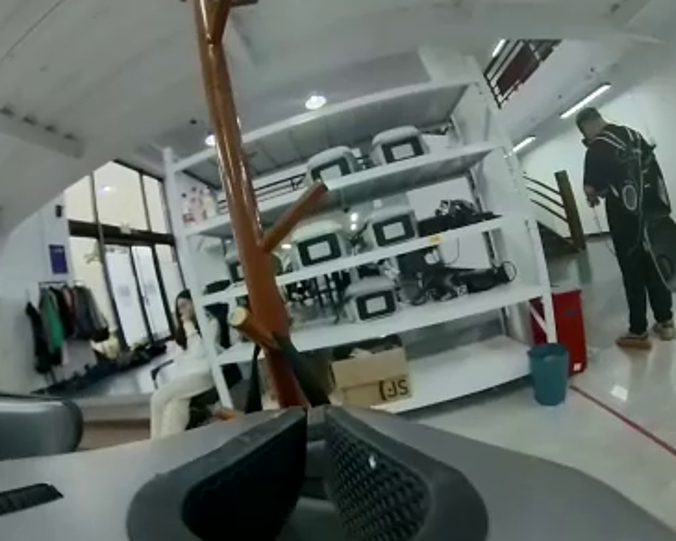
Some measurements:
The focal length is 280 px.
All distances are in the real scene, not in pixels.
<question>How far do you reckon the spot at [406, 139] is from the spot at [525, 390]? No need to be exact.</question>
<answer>1.6 m</answer>
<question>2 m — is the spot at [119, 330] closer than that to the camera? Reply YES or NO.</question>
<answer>NO</answer>
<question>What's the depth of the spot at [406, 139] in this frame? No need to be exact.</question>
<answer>1.5 m</answer>
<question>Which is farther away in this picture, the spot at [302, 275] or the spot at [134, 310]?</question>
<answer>the spot at [134, 310]</answer>
